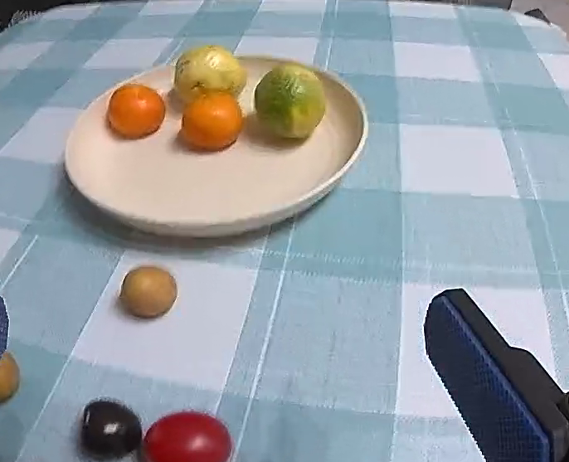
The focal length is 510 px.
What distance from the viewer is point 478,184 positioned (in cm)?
30.6

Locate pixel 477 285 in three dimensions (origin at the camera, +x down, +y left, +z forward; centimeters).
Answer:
(3.0, -10.0, 25.0)

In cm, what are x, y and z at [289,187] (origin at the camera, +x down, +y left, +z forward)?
(-2.6, -0.3, 30.6)

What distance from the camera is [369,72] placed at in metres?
0.418

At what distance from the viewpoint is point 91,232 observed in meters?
0.288

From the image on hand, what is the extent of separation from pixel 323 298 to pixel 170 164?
0.144m

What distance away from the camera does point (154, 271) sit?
0.770ft

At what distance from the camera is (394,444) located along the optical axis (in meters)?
0.194

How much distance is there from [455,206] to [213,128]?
158mm

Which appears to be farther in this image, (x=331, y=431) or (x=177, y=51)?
(x=177, y=51)

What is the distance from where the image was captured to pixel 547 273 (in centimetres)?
25.1

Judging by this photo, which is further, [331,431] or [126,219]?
[126,219]

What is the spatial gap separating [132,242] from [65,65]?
0.930ft

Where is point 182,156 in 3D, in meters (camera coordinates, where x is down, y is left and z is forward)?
(-0.050, 0.068, 0.334)

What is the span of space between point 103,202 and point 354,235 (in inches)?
5.46

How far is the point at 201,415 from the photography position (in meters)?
0.183

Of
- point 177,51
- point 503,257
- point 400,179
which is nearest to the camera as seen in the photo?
point 503,257

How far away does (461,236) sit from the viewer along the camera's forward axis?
0.275 meters

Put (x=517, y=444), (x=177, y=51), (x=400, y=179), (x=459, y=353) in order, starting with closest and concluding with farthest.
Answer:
1. (x=517, y=444)
2. (x=459, y=353)
3. (x=400, y=179)
4. (x=177, y=51)

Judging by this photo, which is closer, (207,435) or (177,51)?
(207,435)

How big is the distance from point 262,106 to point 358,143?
0.228 feet

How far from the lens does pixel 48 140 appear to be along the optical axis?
0.362 m

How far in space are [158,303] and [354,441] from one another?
108 millimetres
